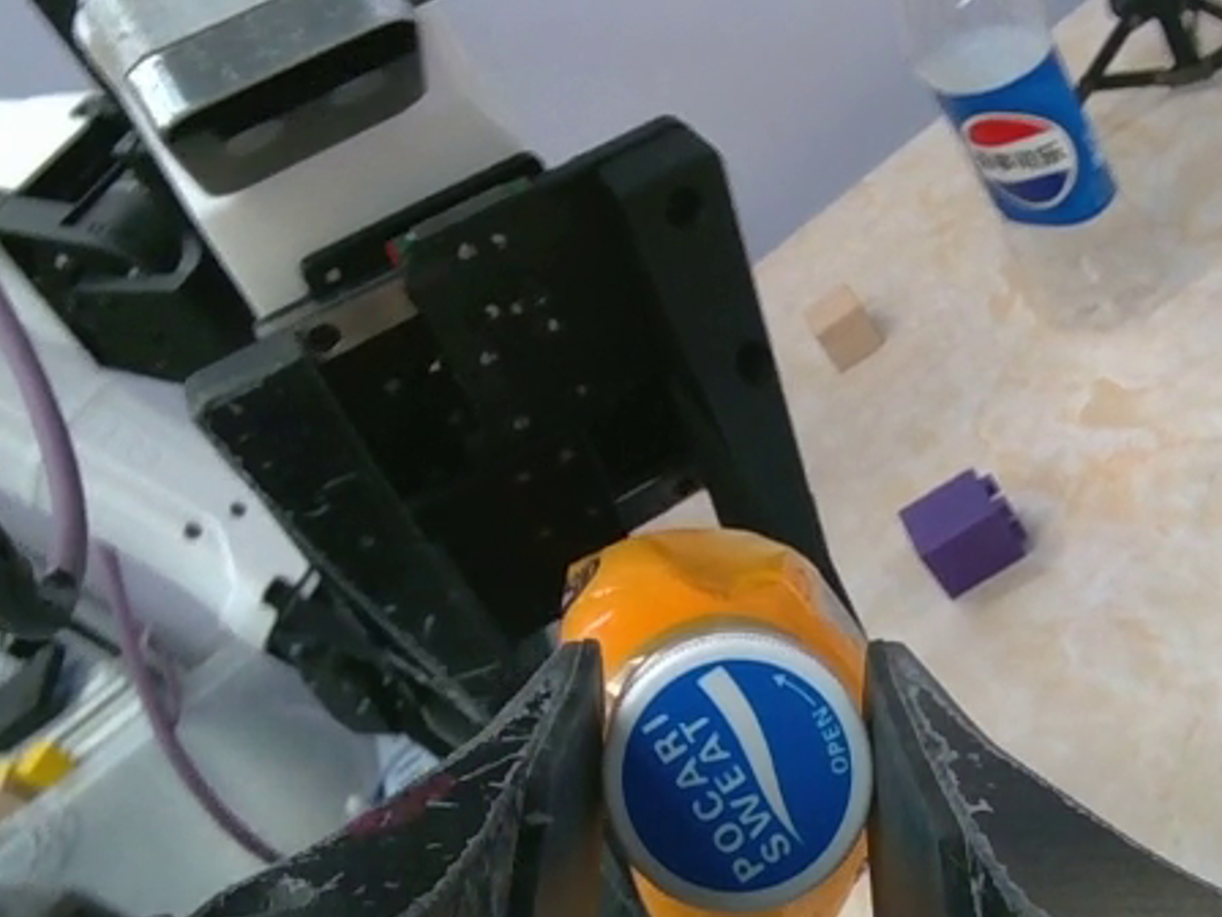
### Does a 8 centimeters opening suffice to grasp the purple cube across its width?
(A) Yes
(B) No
A

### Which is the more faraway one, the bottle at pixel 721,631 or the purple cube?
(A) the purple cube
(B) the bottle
A

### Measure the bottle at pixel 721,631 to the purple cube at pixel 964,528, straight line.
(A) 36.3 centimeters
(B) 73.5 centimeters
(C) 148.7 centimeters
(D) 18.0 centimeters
A

